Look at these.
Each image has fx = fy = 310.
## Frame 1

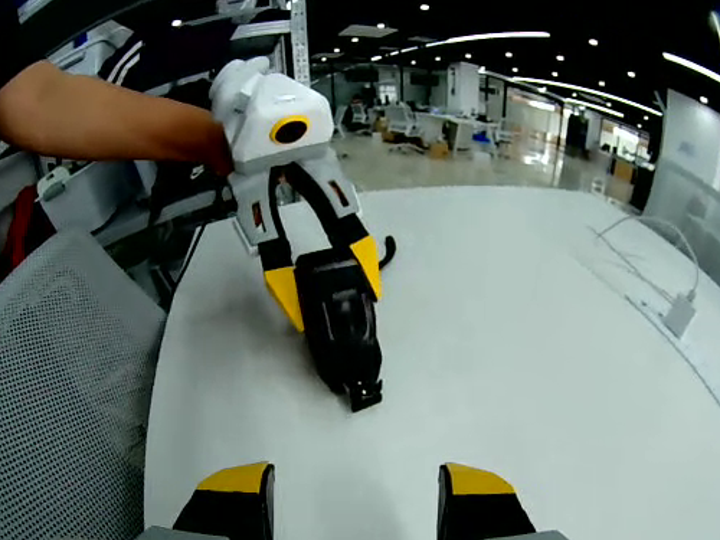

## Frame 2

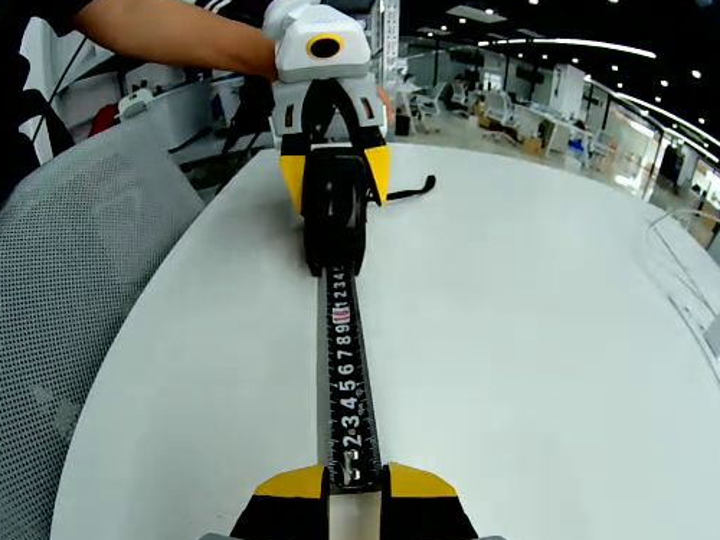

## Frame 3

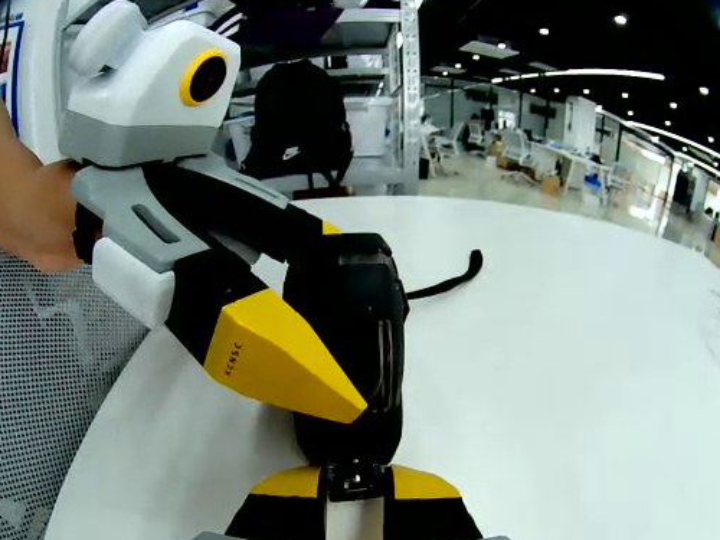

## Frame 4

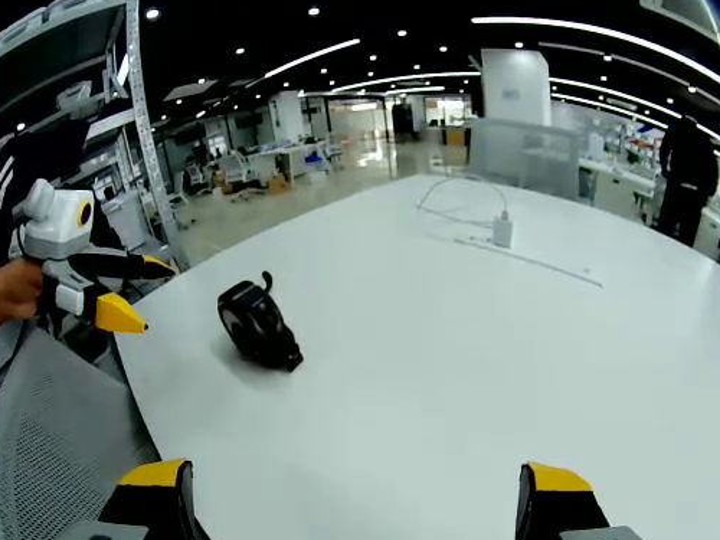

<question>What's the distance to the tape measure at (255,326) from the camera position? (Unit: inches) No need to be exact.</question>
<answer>11 inches</answer>
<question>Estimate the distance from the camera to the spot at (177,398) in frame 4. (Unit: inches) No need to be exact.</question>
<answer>11 inches</answer>
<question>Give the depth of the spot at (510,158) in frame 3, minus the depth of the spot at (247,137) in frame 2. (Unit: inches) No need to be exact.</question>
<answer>118 inches</answer>
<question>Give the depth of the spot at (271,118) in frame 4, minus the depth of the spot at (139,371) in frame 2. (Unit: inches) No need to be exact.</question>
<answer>209 inches</answer>
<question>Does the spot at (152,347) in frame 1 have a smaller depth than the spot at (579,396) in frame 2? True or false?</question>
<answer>False</answer>
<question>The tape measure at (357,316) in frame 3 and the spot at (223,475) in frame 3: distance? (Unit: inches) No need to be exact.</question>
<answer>4 inches</answer>
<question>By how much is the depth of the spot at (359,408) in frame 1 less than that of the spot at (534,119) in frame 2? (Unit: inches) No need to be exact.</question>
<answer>134 inches</answer>
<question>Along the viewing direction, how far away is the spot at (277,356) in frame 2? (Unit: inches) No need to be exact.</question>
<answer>7 inches</answer>
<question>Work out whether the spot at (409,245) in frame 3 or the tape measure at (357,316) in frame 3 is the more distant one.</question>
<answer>The spot at (409,245) in frame 3</answer>
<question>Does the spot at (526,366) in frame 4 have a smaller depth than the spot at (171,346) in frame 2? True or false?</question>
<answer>False</answer>
